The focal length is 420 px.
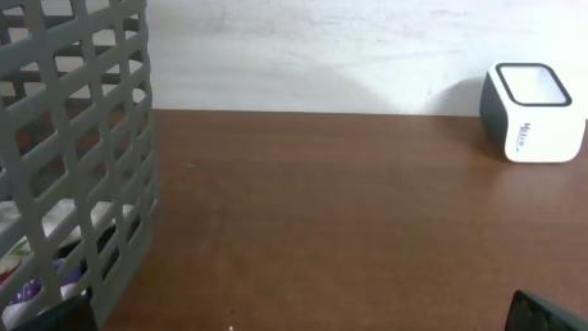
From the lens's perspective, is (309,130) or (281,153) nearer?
(281,153)

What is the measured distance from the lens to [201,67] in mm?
622

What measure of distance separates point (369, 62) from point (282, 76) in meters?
0.13

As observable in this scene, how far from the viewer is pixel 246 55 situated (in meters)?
0.61

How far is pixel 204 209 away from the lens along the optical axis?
42.5 centimetres

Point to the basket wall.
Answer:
(35,130)

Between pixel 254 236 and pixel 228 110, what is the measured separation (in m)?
0.30

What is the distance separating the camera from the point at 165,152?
53.4cm

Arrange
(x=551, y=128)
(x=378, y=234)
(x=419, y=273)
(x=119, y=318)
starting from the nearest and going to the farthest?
(x=119, y=318) < (x=419, y=273) < (x=378, y=234) < (x=551, y=128)

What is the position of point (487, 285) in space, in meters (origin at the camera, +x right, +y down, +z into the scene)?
(0.156, 0.096, 0.328)

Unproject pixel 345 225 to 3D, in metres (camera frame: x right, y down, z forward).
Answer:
(0.050, 0.057, 0.400)

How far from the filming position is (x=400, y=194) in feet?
1.45

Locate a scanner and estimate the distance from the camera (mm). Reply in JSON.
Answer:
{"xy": [530, 113], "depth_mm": 471}

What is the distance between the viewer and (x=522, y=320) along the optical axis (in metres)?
0.09

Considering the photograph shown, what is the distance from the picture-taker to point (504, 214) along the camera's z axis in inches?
16.06

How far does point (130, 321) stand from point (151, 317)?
0.61 inches

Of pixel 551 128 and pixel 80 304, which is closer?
pixel 80 304

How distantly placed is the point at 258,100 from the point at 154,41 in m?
0.17

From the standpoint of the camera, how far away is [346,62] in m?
0.60
